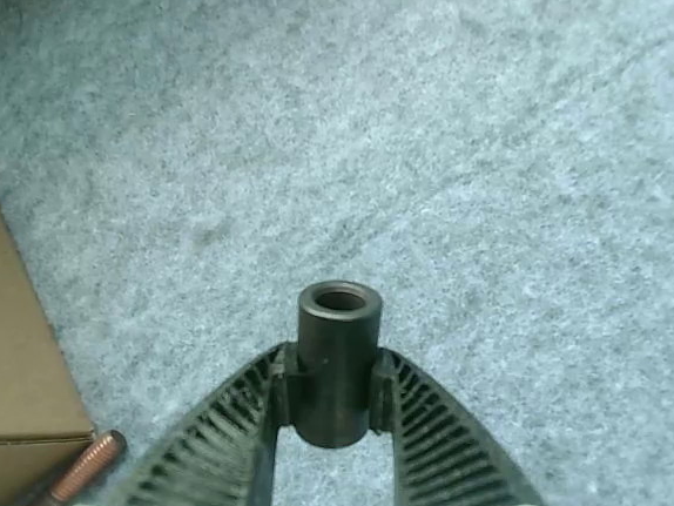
Query: Say the depth of point (497, 267). (in centimetres) Leave out the unit.
Result: 17.1
Query: Is the distance from the camera to point (673, 128) smaller than the distance from the camera to point (71, 356)?
Result: Yep.
Query: point (238, 245) further than 10 cm from cam
Result: Yep.
Query: Measure how far point (673, 128) and point (573, 429) are from each other. (in centimetres) Leave out the unit.
Result: 10.1
Query: How far is point (248, 119) from me, looking through this camera, in centimetres? Leave out the unit.
Result: 22.0
Query: Estimate the distance that separates point (335, 195) and point (497, 267). (in centimetres) Leave out the unit.
Result: 6.5
Query: Find the distance between point (573, 429) and the camera. (in centimetres) Leave out the unit.
Result: 15.1
Query: How far does the camera sit from point (335, 195), in centimetres? Leave out the unit.
Result: 19.8
